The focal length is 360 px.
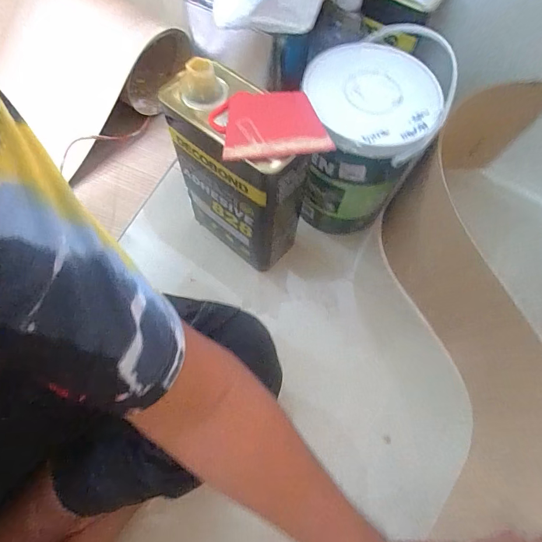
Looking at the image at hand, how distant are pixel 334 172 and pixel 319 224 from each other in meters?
0.14

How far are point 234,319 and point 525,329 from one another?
308 millimetres

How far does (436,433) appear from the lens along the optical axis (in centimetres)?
47.5

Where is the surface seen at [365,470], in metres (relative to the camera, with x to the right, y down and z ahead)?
(0.126, 0.266, 0.473)

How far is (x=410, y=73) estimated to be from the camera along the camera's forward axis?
44.7 cm

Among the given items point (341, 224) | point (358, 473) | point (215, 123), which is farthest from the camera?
point (341, 224)

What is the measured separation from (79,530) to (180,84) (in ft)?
1.62

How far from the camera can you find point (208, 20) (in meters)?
0.48

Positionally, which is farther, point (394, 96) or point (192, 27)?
point (192, 27)

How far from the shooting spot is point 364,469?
0.47 meters

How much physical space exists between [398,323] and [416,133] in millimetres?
267

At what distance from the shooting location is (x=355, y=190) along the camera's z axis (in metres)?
0.49

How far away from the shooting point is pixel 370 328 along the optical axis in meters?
0.54

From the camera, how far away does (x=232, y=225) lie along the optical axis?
0.50 metres

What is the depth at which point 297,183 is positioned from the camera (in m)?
0.42

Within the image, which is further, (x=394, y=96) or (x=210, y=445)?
(x=394, y=96)

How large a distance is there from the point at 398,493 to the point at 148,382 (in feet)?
1.34

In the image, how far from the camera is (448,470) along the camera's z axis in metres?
0.46

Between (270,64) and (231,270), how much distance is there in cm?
30.6

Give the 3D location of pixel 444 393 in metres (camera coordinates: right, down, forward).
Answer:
(0.239, 0.168, 0.488)

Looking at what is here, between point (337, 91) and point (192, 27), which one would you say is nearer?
point (337, 91)

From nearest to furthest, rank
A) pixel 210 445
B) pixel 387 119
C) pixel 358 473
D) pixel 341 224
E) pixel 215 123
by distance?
pixel 210 445, pixel 215 123, pixel 387 119, pixel 358 473, pixel 341 224

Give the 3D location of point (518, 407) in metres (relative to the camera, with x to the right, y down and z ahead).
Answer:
(0.284, 0.156, 0.408)
